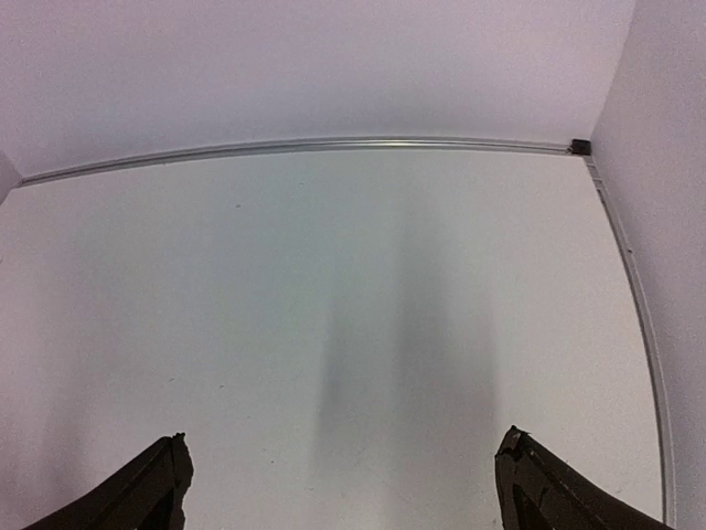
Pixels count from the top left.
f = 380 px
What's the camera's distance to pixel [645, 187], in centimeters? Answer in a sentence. Pixel [645, 187] has a depth from the camera of 36.0 cm.
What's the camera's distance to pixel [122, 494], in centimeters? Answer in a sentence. Pixel [122, 494] has a depth from the camera of 6.1 cm.
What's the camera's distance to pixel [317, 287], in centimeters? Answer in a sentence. Pixel [317, 287] has a depth from the camera of 38.7 cm.
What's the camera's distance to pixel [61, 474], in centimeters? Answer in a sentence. Pixel [61, 474] has a depth from the camera of 29.2 cm.
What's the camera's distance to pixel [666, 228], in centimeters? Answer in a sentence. Pixel [666, 228] has a depth from the camera of 32.0 cm.
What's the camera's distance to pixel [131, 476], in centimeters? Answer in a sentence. Pixel [131, 476] has a depth from the camera of 6.7 cm.
